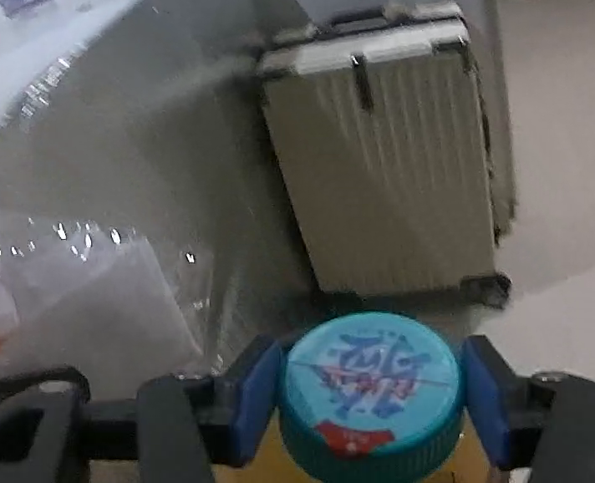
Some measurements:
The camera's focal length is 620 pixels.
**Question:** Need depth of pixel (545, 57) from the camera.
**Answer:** 1930 mm

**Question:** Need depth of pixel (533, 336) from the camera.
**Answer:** 1057 mm

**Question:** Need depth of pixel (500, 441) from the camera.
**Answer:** 92 mm

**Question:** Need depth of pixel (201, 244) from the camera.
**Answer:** 731 mm

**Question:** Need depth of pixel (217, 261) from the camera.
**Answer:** 767 mm

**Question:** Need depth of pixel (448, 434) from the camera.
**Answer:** 112 mm

